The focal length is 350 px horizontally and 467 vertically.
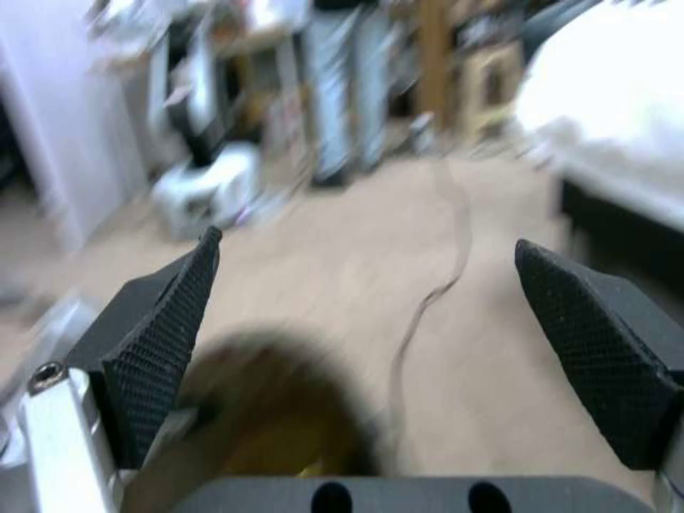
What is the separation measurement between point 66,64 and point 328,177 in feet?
5.549

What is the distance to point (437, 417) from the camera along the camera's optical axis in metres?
0.763

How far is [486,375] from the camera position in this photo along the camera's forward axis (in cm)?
82.4

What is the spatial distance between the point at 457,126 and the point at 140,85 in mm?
2352

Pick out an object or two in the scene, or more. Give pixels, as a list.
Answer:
- bin (286, 398)

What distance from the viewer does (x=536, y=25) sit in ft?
7.352

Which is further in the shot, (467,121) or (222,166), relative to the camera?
(467,121)

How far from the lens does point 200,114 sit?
1.638 meters

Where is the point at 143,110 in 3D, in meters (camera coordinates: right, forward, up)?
(-1.547, 2.686, 0.885)

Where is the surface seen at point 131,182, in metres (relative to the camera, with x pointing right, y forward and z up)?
(-1.573, 2.579, 0.445)

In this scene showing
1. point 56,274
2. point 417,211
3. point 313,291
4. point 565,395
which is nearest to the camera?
point 565,395

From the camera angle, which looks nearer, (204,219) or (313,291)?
(313,291)

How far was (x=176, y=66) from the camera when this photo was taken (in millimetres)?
1732

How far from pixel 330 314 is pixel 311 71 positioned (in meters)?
1.085

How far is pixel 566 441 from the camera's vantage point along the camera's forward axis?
661 millimetres

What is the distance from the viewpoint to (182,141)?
164.2cm

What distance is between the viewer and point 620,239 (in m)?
0.702

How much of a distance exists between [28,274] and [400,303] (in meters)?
2.236
